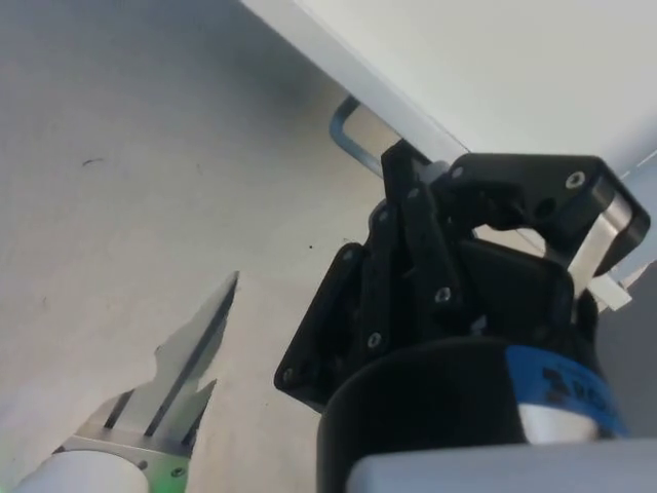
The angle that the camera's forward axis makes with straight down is 33 deg.
